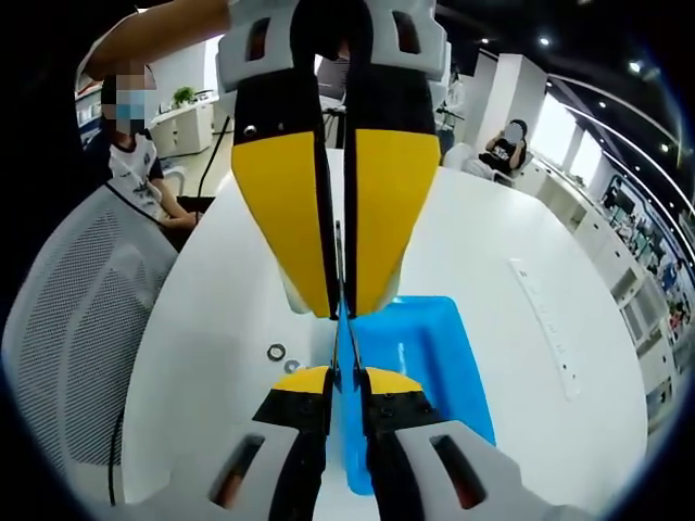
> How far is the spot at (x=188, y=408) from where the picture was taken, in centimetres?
15cm.
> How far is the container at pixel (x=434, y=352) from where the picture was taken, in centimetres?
22cm.
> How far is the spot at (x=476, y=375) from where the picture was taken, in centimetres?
16cm.
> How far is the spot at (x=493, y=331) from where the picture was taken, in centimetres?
26cm.
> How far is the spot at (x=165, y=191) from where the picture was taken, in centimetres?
62cm.
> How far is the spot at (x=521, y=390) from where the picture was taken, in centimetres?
20cm.
